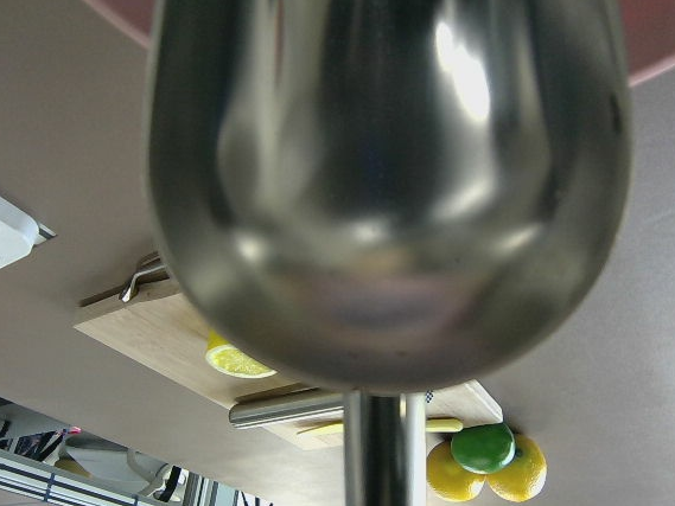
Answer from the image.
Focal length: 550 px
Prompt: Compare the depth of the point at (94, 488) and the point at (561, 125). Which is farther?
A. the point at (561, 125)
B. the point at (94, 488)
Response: B. the point at (94, 488)

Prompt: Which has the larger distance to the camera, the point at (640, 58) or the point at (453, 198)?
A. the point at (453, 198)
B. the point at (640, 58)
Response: B. the point at (640, 58)

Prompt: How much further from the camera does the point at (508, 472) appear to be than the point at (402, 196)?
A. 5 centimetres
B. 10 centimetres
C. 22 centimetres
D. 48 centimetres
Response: D. 48 centimetres

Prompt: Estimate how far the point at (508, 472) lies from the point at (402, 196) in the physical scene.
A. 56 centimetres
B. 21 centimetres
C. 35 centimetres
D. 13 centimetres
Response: A. 56 centimetres

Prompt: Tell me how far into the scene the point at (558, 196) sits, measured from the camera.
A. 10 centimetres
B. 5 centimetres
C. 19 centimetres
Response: A. 10 centimetres

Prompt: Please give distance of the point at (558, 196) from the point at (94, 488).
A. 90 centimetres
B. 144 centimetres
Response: B. 144 centimetres

